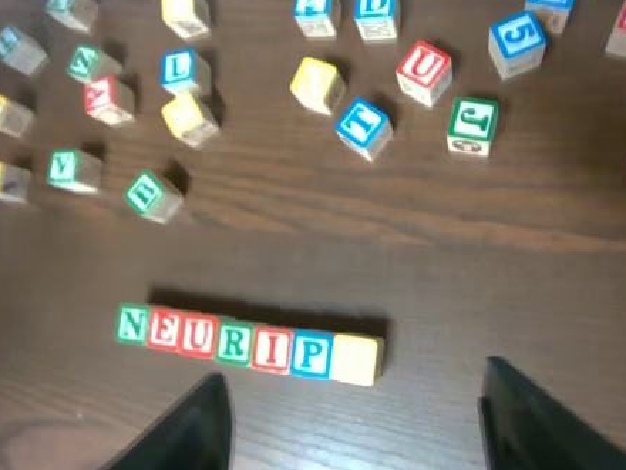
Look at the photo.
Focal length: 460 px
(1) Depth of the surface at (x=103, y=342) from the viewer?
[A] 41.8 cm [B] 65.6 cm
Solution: [A] 41.8 cm
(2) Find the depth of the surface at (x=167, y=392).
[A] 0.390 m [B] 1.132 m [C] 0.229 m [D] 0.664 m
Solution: [A] 0.390 m
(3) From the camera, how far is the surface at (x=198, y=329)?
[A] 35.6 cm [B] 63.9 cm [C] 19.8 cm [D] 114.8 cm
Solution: [A] 35.6 cm
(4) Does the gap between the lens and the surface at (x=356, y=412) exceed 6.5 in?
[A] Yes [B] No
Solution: [A] Yes
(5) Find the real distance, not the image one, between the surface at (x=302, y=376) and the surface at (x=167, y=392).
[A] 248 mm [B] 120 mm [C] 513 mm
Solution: [B] 120 mm
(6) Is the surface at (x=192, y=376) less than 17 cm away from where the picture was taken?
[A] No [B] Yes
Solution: [A] No
